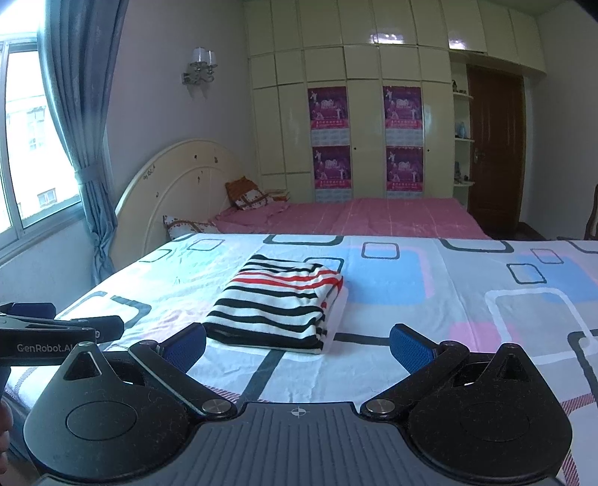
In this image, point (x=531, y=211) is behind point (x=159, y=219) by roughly 1.18 m.
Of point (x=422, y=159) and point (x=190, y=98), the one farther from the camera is point (x=422, y=159).
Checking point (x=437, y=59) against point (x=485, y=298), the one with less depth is point (x=485, y=298).
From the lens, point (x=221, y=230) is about 1.73 m away.
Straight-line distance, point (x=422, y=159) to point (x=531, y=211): 1.76 m.
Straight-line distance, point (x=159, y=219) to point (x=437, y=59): 2.80 m.
